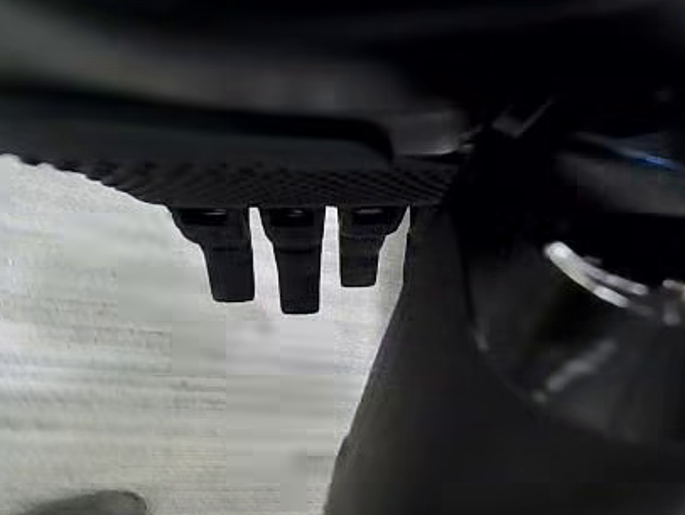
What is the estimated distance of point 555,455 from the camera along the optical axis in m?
0.061

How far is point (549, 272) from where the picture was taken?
0.198 feet

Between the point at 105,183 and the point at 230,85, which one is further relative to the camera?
the point at 105,183

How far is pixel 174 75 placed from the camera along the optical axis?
0.058 meters

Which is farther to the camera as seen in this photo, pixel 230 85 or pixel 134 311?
pixel 134 311

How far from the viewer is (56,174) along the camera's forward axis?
0.619m

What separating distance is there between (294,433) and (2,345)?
33.2 cm

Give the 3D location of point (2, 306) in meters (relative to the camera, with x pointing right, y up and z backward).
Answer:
(-0.363, -0.052, -0.561)

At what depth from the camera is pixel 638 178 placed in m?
0.069

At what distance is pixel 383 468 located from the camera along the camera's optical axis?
8.2 cm

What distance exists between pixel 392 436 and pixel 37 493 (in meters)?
0.581

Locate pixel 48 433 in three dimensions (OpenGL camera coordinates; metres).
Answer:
(-0.304, -0.182, -0.541)

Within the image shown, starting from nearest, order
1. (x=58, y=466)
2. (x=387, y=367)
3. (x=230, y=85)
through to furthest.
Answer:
(x=230, y=85) < (x=387, y=367) < (x=58, y=466)

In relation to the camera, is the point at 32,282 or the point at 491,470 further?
the point at 32,282

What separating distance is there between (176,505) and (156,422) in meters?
0.091

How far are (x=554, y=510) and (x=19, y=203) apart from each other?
26.29 inches

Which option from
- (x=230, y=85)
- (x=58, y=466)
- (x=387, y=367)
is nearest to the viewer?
(x=230, y=85)

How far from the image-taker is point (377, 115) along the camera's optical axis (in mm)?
62

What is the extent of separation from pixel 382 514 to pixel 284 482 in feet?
1.892

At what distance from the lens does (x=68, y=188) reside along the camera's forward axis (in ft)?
2.033

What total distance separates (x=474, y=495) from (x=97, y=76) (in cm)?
7.2

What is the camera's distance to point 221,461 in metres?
0.592

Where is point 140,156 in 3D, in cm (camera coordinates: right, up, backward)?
(-2.8, 1.4, -7.3)
